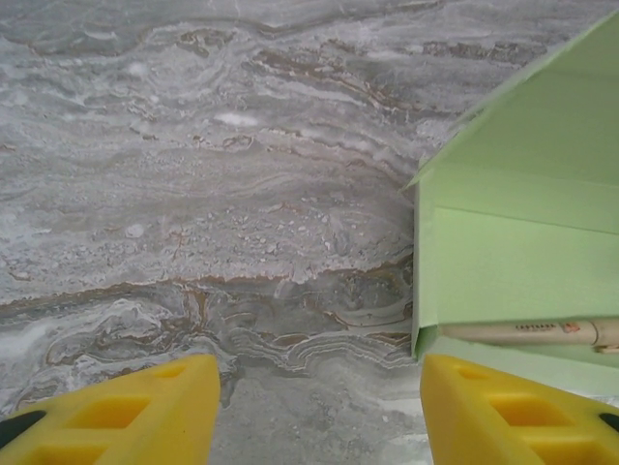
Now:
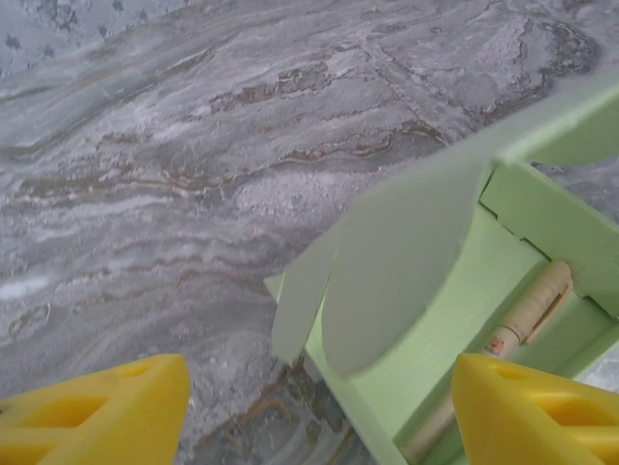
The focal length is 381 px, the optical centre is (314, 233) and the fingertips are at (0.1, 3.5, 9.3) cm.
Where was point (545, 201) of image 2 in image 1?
out of view
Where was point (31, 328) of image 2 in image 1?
[237, 148]
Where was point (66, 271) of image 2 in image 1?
[271, 122]
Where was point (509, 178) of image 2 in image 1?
out of view
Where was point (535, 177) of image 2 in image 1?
out of view
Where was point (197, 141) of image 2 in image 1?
[402, 71]
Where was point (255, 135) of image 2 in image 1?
[453, 84]
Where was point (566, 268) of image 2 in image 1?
out of view
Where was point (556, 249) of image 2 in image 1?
out of view
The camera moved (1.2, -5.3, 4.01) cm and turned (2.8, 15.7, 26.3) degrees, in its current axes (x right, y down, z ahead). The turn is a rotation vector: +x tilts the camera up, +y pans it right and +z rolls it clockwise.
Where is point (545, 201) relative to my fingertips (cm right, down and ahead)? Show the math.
Same point in image 1: out of view, so can't triangulate
Estimated depth ~ 21.0 cm
Right of the camera ~ 12.9 cm
Down from the camera ~ -1.7 cm
Offset = (right, down, depth) - fingertips = (12.9, -1.7, 21.0) - (0.1, 3.5, 9.3) = (12.8, -5.2, 11.7) cm
Between the fingers? no
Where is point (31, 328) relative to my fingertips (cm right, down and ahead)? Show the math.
Same point in image 1: (237, 148)
Lens distortion: small
Without the rotation = (237, 148) rotated by (-2.8, -15.7, -26.3) degrees = (94, 231)
Shift in y = 231 - 328 = -97 px
Pixels from centre = 231 - 233 = -2 px
Depth = (focal length * move down - pixels from centre * move ahead) / shift = (381 * (-5.3) - (-2) * 4.01) / (-97) = (-2019.3 - (-8.02)) / (-97) = -2011.28 / (-97) = 20.7 cm
Right of the camera ~ -15.6 cm
Down from the camera ~ 5.3 cm
Offset = (right, down, depth) - fingertips = (-15.6, 5.3, 20.7) - (0.1, 3.5, 9.3) = (-15.7, 1.8, 11.4) cm
Between the fingers? no
